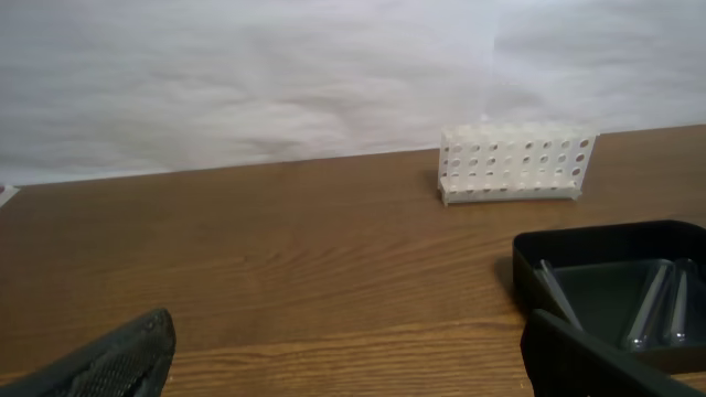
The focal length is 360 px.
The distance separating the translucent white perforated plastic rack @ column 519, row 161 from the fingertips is 0.44 m.
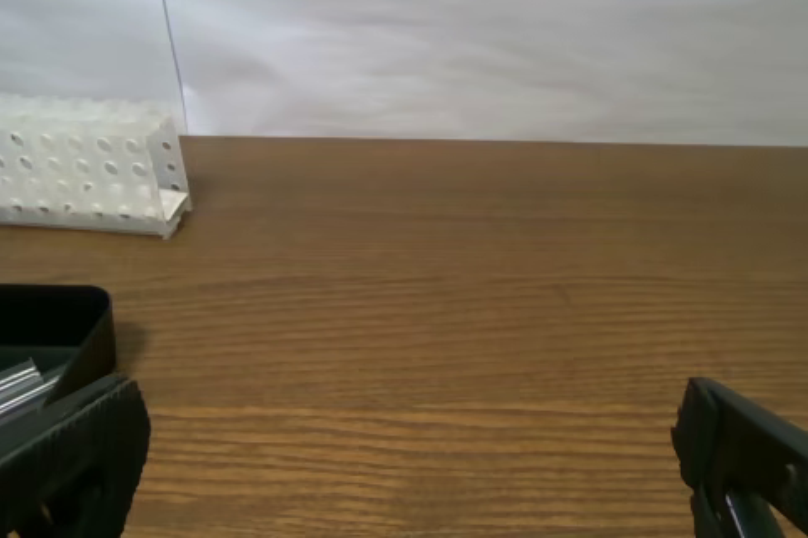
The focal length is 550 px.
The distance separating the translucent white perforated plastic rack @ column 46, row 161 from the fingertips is 0.44 m.
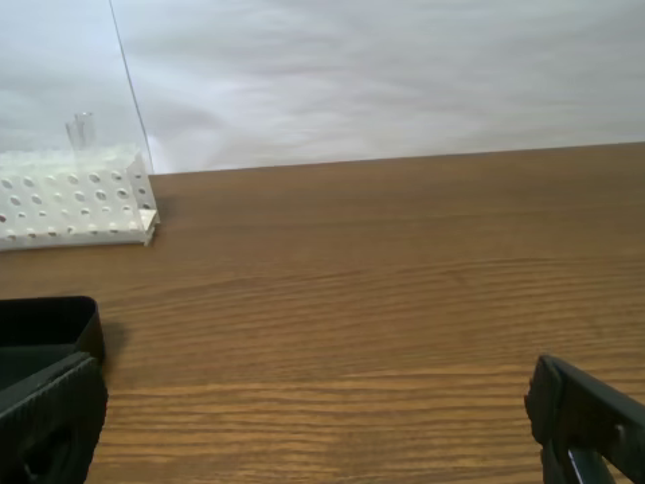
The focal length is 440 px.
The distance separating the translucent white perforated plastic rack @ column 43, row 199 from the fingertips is 0.45 m.
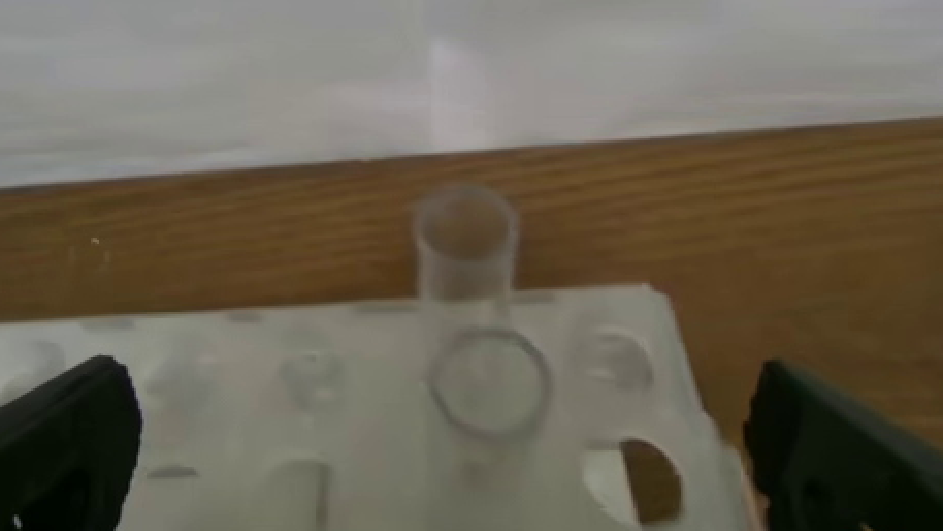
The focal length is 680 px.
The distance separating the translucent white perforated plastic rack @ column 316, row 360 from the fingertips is 0.10 m.
